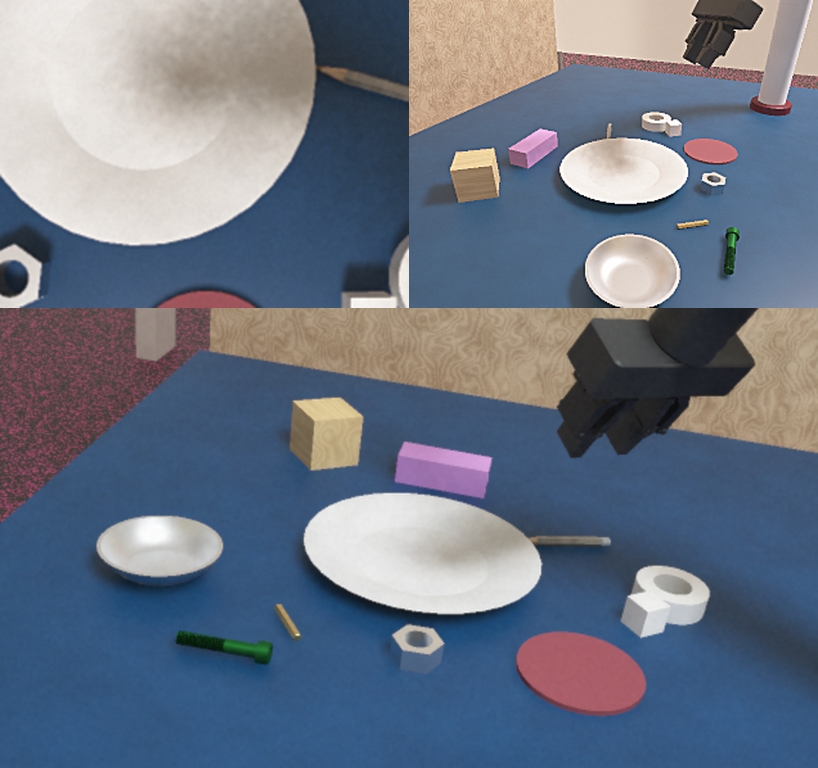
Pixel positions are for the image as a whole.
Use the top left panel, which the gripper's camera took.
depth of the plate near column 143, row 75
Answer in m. 0.327 m
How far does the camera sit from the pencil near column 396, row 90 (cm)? 31.5 cm
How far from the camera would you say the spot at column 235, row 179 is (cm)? 30.8 cm
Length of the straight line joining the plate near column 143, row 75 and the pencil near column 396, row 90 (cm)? 14.7 cm
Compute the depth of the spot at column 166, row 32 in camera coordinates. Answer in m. 0.329 m
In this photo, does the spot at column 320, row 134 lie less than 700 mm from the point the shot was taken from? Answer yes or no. yes
